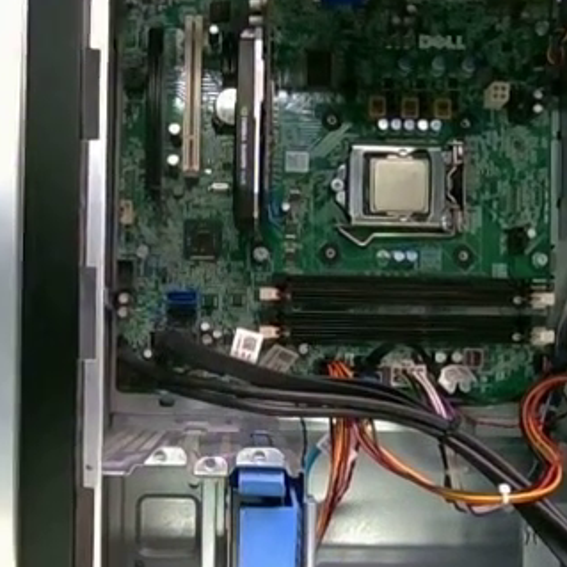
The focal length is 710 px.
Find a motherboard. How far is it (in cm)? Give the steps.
Location: (336, 134)
Opposite edges: (117, 159), (554, 174)
Span in the image = sqrt((554 - 117)**2 + (174 - 159)**2) = 437 px
Real span ~ 24.6 cm
Depth = focal length * real span / span in the image = 710 * 24.6 / 437 = 40.0 cm
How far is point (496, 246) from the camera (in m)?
0.394
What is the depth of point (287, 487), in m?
0.259
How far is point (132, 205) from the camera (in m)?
0.392
